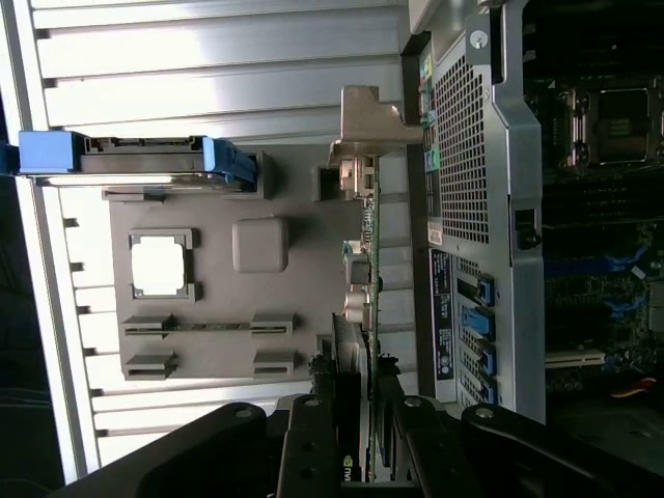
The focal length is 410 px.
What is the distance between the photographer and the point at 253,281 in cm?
36.4

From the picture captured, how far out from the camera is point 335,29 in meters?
0.344

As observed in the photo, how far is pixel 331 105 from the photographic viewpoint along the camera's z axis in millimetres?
352

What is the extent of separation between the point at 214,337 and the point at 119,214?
0.447 ft

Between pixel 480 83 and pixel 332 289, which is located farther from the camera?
pixel 332 289

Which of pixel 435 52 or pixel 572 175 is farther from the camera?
pixel 572 175

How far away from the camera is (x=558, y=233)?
13.76 inches

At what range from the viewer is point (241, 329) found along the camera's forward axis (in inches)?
13.64

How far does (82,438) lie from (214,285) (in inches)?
7.93

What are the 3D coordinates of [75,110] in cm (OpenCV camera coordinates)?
(-22.2, -12.5, 35.1)

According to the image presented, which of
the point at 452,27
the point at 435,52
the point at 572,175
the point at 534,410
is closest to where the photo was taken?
the point at 534,410

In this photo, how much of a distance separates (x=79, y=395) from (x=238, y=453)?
1.204ft

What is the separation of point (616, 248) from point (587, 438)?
16.1 centimetres

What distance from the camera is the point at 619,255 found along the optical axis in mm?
353

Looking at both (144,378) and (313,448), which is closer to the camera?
(313,448)

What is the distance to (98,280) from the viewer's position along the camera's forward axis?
36.8 centimetres

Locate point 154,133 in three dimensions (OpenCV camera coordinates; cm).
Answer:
(-15.4, -10.5, 35.4)

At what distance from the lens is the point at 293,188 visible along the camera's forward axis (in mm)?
356

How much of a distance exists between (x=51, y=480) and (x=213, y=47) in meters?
1.584

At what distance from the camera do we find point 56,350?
0.371 metres

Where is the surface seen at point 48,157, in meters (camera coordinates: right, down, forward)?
(-0.139, -0.048, 0.199)

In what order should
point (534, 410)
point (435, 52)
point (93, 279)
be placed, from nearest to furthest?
point (534, 410) → point (435, 52) → point (93, 279)

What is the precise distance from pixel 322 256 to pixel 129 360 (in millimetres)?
192
